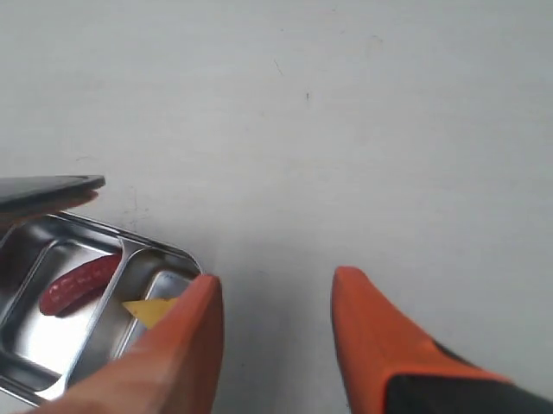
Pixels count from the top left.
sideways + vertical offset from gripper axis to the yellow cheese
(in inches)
Left by 4.7 inches / down by 7.2 inches.
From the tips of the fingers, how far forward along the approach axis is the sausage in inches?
10.5 inches.
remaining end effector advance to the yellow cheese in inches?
9.7 inches.
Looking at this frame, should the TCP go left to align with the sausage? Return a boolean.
True
